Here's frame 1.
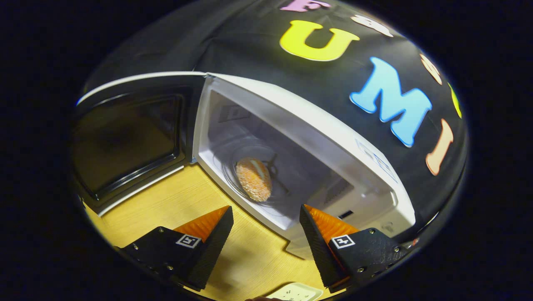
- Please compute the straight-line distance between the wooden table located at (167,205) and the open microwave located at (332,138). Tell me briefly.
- Somewhere around 31.1 centimeters.
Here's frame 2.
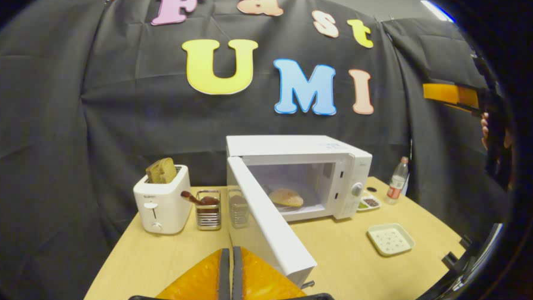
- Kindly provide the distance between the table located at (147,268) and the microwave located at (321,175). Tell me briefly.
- I'd say 62.0 centimeters.
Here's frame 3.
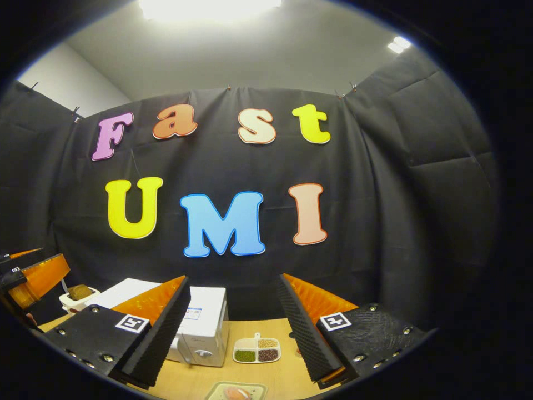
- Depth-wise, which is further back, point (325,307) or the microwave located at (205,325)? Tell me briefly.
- The microwave located at (205,325), it's more distant.
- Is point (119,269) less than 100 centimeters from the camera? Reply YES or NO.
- YES.
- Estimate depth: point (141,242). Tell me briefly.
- It's 61.8 centimeters away.
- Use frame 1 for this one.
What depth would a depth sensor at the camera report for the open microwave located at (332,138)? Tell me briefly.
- It's roughly 12.5 centimeters from the lens.
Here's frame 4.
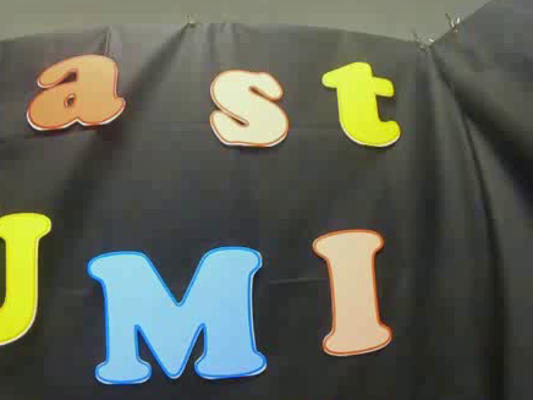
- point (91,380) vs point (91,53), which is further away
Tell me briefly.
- Point (91,53) is deeper.
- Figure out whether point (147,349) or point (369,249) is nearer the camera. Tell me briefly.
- It looks like point (147,349) is nearer.
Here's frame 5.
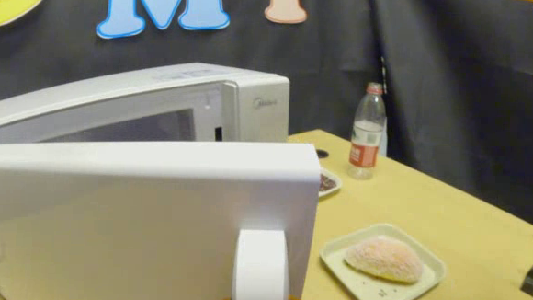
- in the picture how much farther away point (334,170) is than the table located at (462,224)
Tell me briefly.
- 22.1 centimeters.
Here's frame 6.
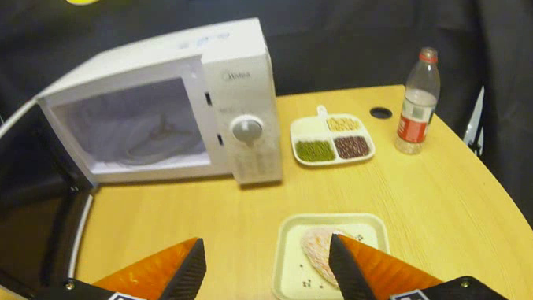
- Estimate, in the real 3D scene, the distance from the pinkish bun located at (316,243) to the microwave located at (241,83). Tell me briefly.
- About 26.6 centimeters.
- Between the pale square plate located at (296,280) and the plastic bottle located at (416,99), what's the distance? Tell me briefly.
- Looks like 37.8 centimeters.
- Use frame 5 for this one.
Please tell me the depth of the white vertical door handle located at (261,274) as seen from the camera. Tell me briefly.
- Depth: 11.3 centimeters.
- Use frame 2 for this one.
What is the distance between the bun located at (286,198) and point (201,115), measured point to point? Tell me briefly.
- It comes to 50.3 centimeters.
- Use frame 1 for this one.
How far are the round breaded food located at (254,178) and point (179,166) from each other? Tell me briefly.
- 17.3 centimeters or so.
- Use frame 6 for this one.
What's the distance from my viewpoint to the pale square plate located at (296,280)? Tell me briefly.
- Somewhere near 29.6 centimeters.
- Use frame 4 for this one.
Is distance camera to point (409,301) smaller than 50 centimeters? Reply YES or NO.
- NO.
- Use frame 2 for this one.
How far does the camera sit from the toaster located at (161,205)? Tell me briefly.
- Its depth is about 42.4 centimeters.
